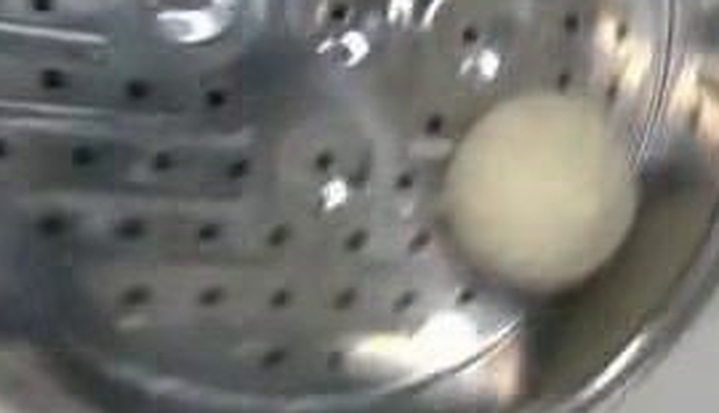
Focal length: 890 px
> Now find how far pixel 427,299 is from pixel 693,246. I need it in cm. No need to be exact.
about 11 cm
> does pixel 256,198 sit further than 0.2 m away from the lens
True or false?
true
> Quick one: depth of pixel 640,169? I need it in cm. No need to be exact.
about 34 cm
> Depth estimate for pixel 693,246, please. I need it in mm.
about 303 mm
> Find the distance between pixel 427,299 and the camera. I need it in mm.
about 354 mm
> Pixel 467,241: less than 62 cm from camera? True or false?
true
